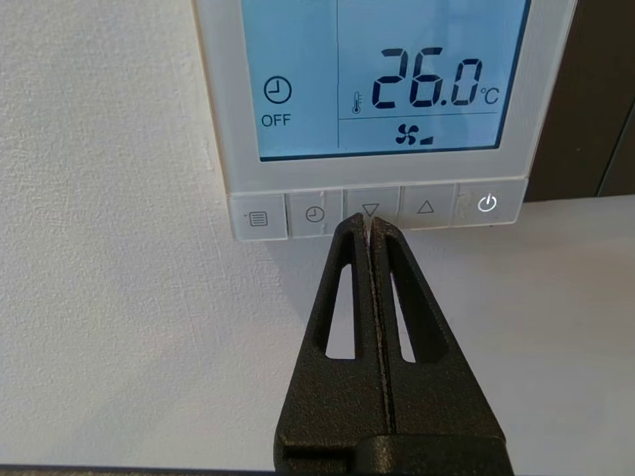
Query: Give me the depth of point (x=11, y=136). Tell me briefly.
Result: From the lens, point (x=11, y=136) is about 11.8 cm away.
Query: How far is the panel @ (x=220, y=98) from where the picture was taken? Tell me briefly.
Result: The panel @ (x=220, y=98) lies at roughly 10.0 cm from the camera.
Query: Need to know if point (x=95, y=455) is further from the camera than the down-arrow button @ (x=371, y=205).
Result: Yes.
Query: Can you tell me whether point (x=92, y=94) or point (x=56, y=331) is closer to the camera? Tell me briefly.
Result: Weighing point (x=92, y=94) against point (x=56, y=331) for camera distance, the nearer is point (x=92, y=94).
Query: From the camera, how far is point (x=258, y=166)? Tell me briefly.
Result: Measured from the camera, point (x=258, y=166) is 11.1 cm away.
Query: Determine the distance from the panel @ (x=220, y=98) to the down-arrow button @ (x=371, y=205). Tell me briefly.
Result: A string stretched from the panel @ (x=220, y=98) to the down-arrow button @ (x=371, y=205) would measure 4.8 cm.
